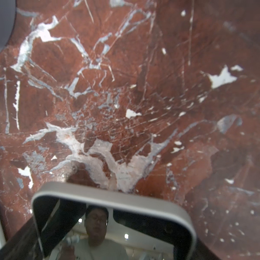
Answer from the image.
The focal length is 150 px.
depth from camera for point (x=42, y=63)
(in mm) Number only.
87
Find the distance between point (x=199, y=28) and point (x=160, y=17). (in mm) Number only.
21
Tell me the distance from the viewpoint to point (x=15, y=201). (in mm) Number only.
103
need distance point (x=188, y=123) to point (x=208, y=42)
(in mm) Number only.
40
How far would I have to move to get from point (x=152, y=169) to point (x=42, y=63) in a straight line? (in mm) Number only.
96
Estimate the camera's range to point (x=152, y=169). (in mm) Number only.
97
